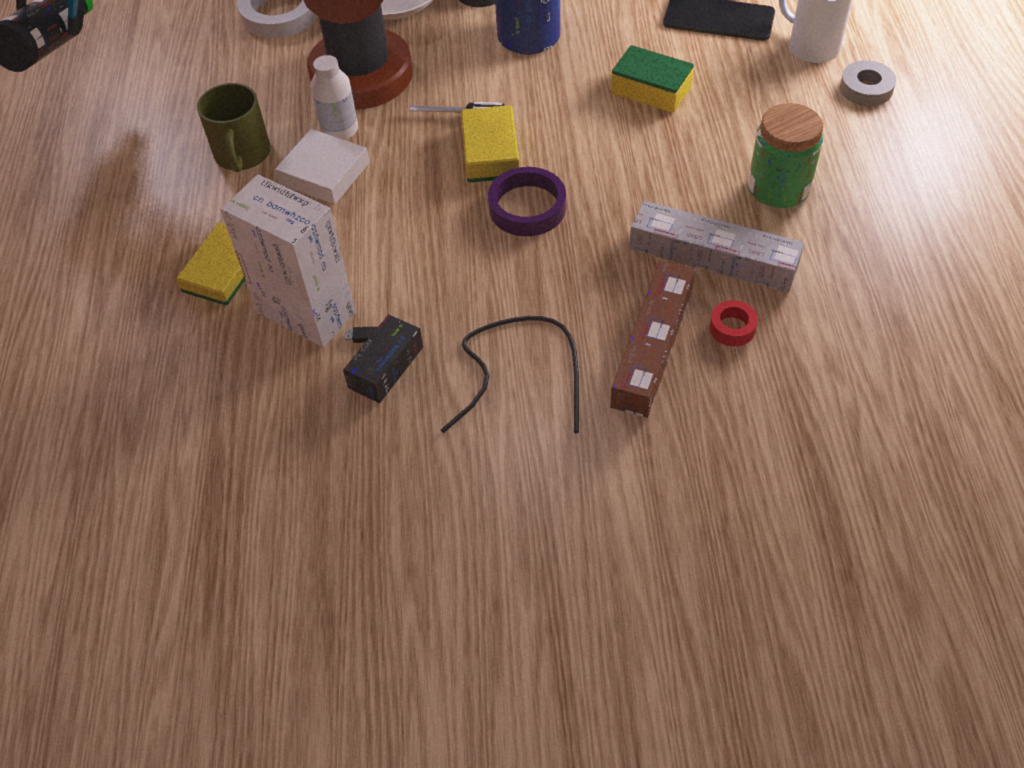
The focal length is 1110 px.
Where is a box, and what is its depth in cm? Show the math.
Location: (716, 246)
Edges: (632, 224), (797, 267)
Size in the image = √((797 - 632)² + (267 - 224)²) = 171 px
True size ≈ 19.5 cm
Distance from the camera = focal length × true size / size in the image = 1110 × 19.5 / 171 = 126.6 cm
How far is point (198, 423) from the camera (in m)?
1.200
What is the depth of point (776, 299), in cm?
126.8
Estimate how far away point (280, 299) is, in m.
1.224
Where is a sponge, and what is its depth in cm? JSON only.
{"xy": [213, 269], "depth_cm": 129.6}
